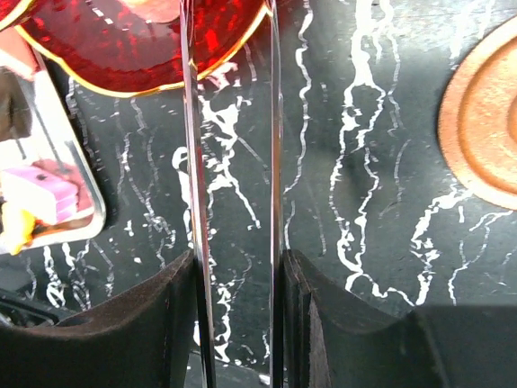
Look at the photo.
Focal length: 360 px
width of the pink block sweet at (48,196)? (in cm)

around 4.2cm

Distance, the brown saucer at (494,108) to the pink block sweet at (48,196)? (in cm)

around 34.9cm

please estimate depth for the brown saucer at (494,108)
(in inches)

around 7.6in

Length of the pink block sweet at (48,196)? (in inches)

around 3.0in

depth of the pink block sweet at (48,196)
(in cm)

around 32.0cm

